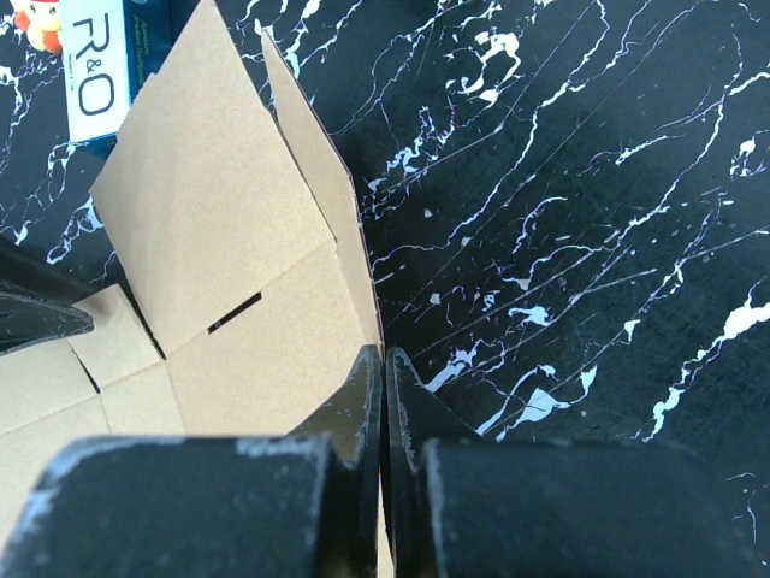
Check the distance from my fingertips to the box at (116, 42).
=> ~26.7 centimetres
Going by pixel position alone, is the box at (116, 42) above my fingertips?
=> yes
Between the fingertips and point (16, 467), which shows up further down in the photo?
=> point (16, 467)
